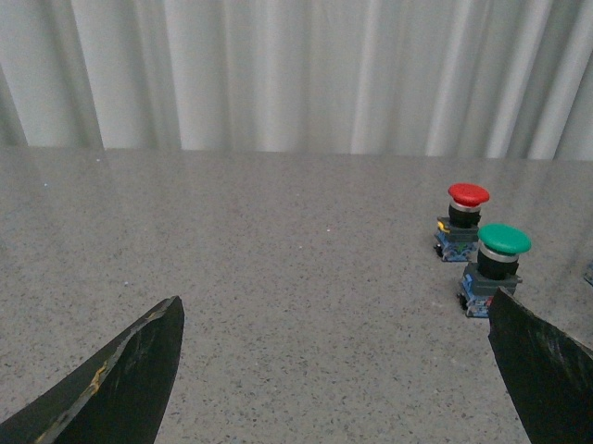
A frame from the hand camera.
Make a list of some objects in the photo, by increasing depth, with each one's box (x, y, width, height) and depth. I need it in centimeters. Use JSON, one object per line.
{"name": "green push button", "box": [478, 224, 53, 31], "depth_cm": 28.4}
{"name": "red push button", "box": [448, 183, 42, 24], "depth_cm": 35.2}
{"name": "white curtain", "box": [0, 0, 593, 159], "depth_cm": 61.4}

